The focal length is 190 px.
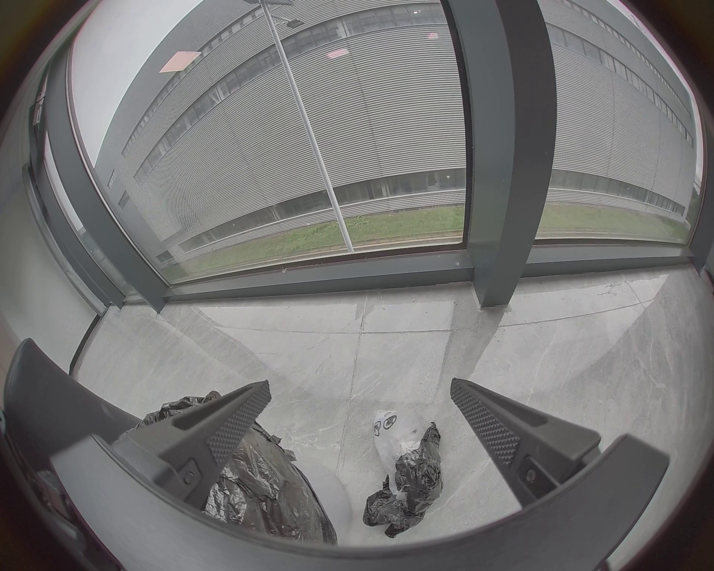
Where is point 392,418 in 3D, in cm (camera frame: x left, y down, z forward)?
(-5.1, 17.8, 22.9)

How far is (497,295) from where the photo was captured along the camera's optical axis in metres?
0.325

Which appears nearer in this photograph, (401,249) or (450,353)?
(450,353)

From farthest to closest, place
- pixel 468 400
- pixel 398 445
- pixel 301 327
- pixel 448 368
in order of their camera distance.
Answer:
pixel 301 327 → pixel 448 368 → pixel 398 445 → pixel 468 400

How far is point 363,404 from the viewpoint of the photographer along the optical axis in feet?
0.987

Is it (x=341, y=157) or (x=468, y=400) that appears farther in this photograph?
(x=341, y=157)

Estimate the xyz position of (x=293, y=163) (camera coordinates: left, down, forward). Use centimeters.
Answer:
(13.7, -27.0, 37.0)

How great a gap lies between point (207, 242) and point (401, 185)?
66.1 centimetres

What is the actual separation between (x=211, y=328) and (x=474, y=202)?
81.4 cm

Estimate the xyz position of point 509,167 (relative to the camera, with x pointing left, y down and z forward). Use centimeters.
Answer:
(-19.6, -15.1, 17.9)

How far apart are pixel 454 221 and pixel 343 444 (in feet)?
1.627

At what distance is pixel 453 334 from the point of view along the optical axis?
0.341 m

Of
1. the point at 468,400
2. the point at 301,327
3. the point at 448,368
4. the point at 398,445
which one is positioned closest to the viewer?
the point at 468,400

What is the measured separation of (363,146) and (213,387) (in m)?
0.658

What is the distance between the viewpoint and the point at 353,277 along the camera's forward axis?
462 millimetres

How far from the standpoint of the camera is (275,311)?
1.711ft

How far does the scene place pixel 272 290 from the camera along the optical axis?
55.4cm

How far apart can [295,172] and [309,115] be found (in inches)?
5.07

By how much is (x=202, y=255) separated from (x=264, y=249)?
1.053 feet

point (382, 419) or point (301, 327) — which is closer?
point (382, 419)

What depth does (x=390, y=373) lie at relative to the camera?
328 mm

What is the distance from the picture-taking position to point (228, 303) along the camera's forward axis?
0.617m

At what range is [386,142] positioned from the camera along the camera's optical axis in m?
0.316
